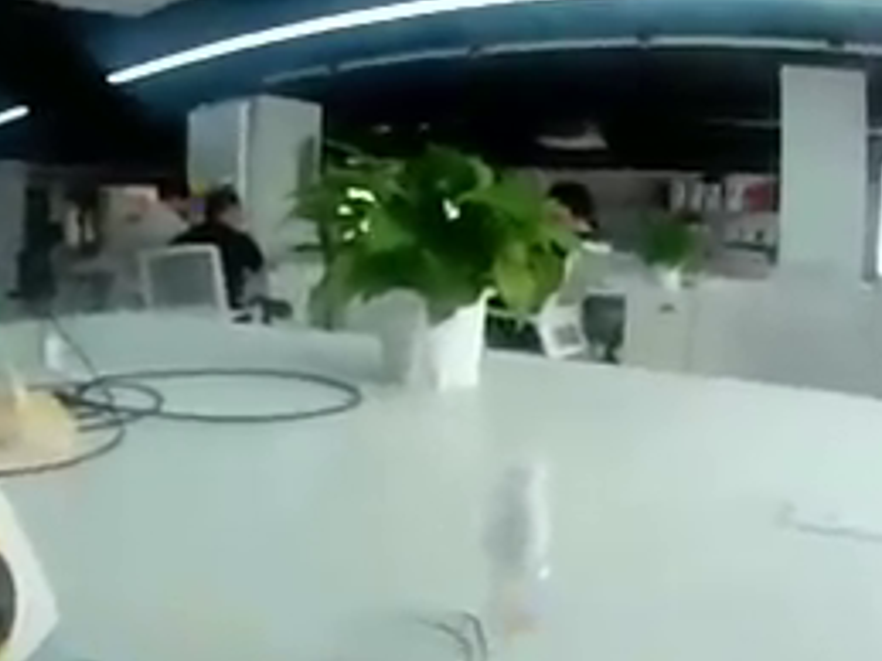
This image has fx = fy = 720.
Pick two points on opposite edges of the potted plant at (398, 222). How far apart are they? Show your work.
True size ≈ 27.2 cm
Edge pixels: (331, 163), (486, 301)
Size in the image = √((486 - 331)² + (301 - 163)²) = 208 px
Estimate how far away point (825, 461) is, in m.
0.646
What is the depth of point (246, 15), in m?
4.005
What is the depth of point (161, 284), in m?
3.088
